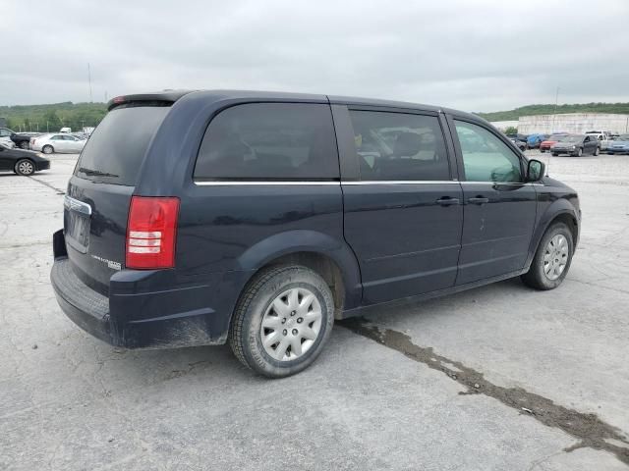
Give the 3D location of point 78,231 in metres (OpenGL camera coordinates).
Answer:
(-1.52, 0.03, -3.30)

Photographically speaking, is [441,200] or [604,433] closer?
[604,433]

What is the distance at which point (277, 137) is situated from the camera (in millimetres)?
3164

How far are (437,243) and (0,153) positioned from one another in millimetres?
17558

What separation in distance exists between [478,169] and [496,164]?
336mm

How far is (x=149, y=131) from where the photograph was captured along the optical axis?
2.95 meters

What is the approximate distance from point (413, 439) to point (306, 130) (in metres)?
1.93

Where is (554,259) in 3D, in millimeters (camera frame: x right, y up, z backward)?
(2456, -246, -5246)

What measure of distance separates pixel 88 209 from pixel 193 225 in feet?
2.57

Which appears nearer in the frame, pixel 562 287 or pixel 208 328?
pixel 208 328

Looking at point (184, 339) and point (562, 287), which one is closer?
point (184, 339)

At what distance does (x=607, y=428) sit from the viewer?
276 centimetres

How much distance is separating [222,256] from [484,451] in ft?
5.55

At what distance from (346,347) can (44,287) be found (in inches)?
126

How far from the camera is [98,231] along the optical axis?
2.98m

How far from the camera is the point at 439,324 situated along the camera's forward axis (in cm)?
426

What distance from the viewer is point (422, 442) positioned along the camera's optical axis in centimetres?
261

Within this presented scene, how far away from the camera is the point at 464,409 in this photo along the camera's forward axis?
2.91 m

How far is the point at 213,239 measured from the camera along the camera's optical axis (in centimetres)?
285

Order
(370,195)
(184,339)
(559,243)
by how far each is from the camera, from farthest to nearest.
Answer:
1. (559,243)
2. (370,195)
3. (184,339)

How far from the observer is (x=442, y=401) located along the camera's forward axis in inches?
118

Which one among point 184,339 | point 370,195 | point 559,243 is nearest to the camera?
point 184,339

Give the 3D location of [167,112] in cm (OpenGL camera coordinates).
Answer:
(-84, 71, -294)
